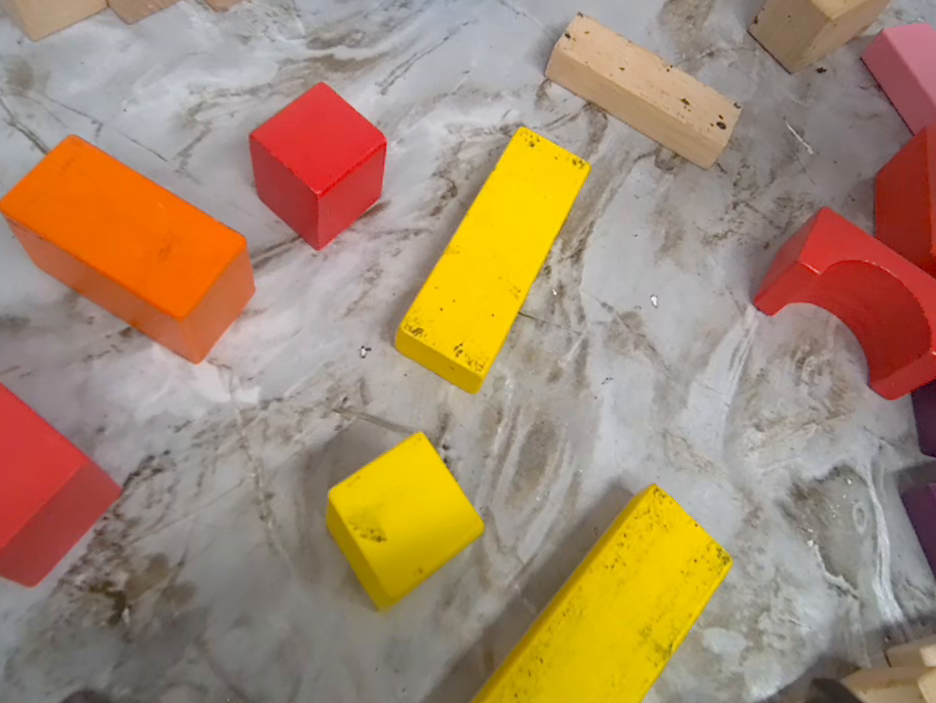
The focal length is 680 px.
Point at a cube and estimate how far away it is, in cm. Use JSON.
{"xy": [314, 148], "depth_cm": 19.5}
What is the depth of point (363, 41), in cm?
25.5
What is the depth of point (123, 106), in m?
0.23
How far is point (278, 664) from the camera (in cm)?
16.6
